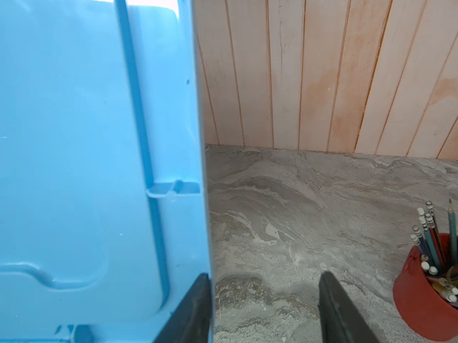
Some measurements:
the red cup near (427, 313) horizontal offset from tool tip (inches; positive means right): 8.3
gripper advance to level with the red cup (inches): 4.8
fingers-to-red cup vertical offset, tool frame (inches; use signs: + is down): 9.0
